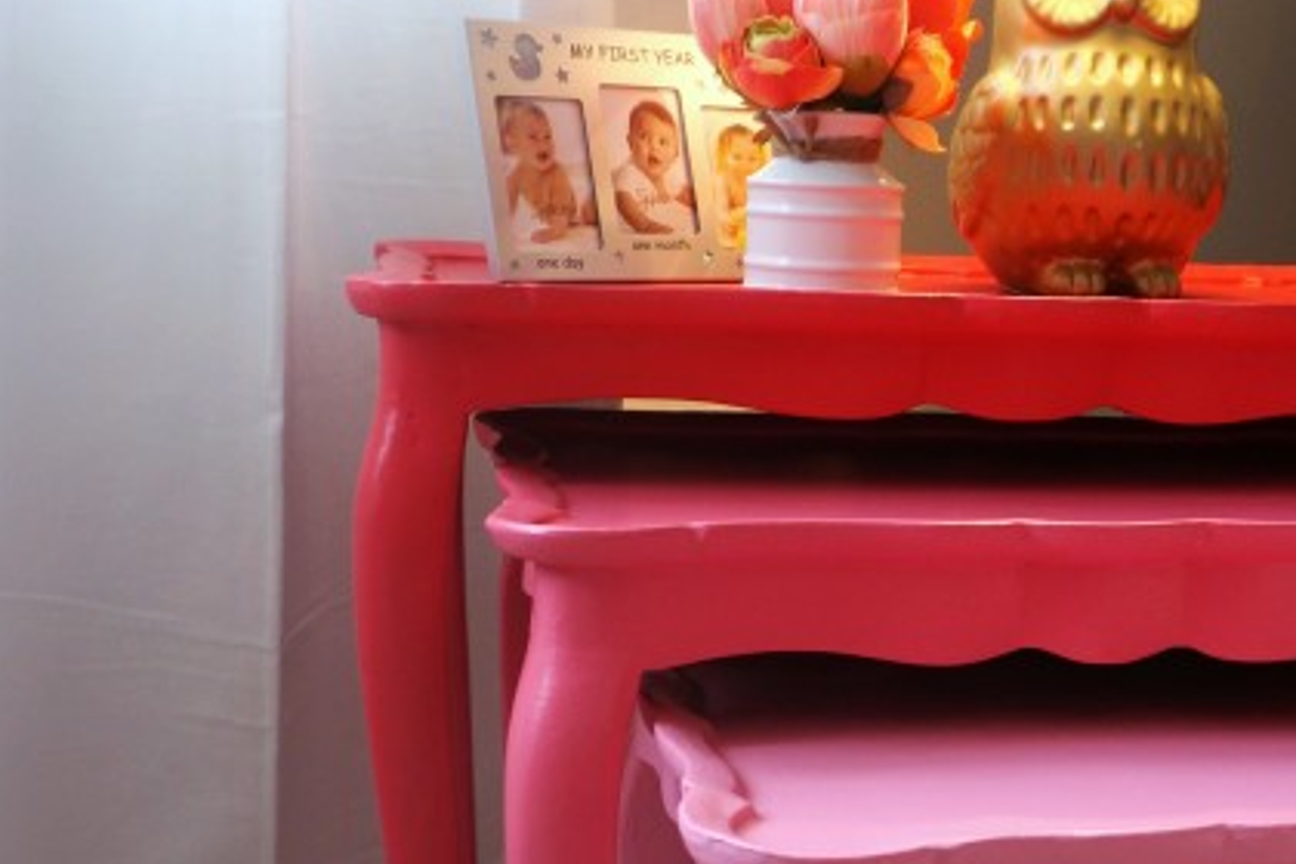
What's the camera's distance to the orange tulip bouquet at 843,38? about 1199 millimeters
